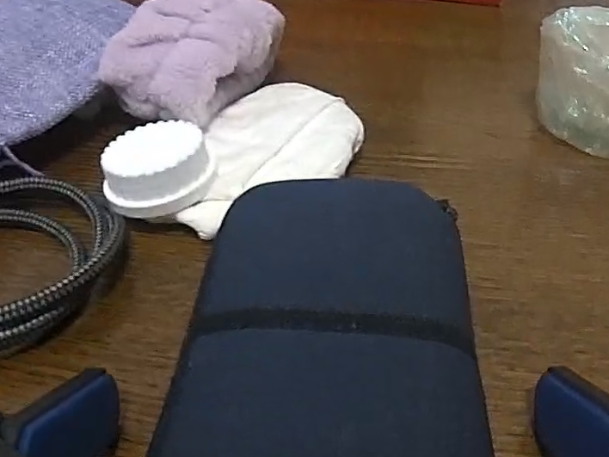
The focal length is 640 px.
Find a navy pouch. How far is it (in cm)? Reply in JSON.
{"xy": [328, 361], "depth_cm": 13.6}
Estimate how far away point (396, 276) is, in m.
0.161
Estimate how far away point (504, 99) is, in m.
0.315
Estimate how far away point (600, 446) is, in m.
0.100
